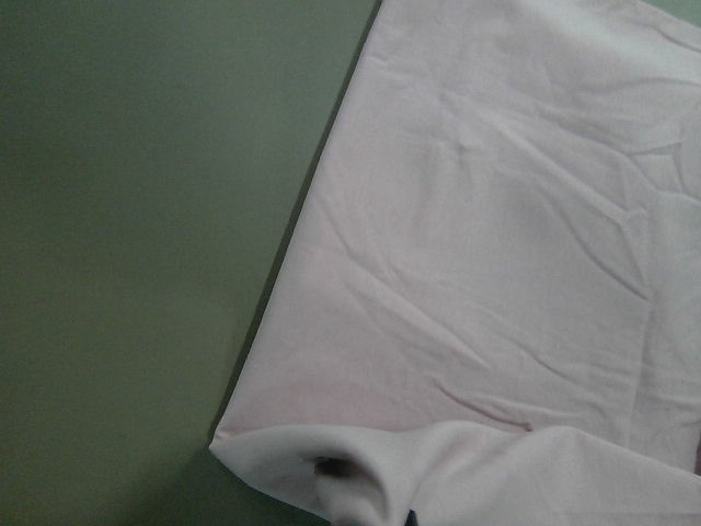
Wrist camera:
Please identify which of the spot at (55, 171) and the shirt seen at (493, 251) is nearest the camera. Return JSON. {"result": "spot at (55, 171)"}
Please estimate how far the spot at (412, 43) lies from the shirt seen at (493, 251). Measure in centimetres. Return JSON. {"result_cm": 12.7}
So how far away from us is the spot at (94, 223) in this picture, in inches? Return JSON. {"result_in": 10.1}
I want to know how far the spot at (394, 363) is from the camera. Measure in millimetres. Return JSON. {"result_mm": 281}
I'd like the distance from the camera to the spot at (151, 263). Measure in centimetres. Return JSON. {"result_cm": 26.1}
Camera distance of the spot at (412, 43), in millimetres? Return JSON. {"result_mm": 290}
